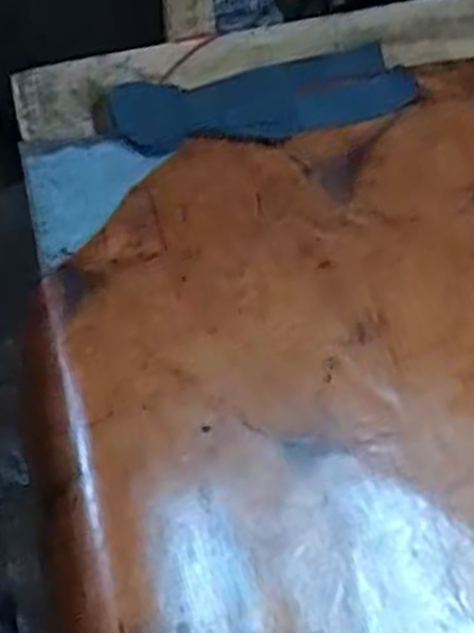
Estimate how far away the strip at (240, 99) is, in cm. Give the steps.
Endpoints: (103, 131), (415, 81)
True size ≈ 22.9 cm
Size in pixels = √((415 - 103)² + (131 - 81)²) = 316 px
Focal length ≈ 820 px
Depth = focal length × true size / size in pixels = 820 × 22.9 / 316 = 59.4 cm
